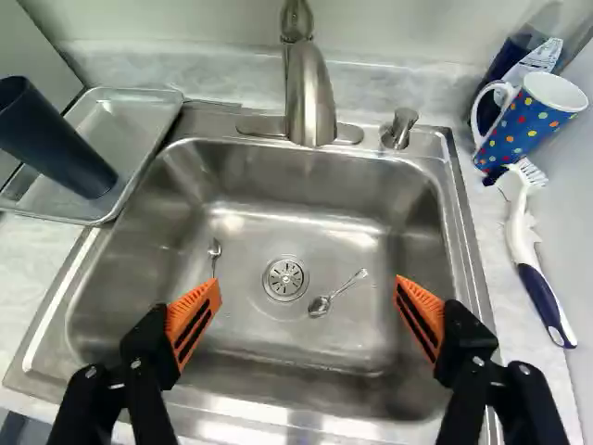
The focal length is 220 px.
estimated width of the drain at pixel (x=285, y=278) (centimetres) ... 10.7
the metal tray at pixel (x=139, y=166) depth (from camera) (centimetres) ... 38.8
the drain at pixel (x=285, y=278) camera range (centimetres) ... 52.5
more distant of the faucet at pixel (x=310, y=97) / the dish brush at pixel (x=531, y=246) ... dish brush
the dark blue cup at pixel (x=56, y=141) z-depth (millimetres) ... 261
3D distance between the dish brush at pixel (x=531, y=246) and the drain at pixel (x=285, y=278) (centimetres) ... 43.9
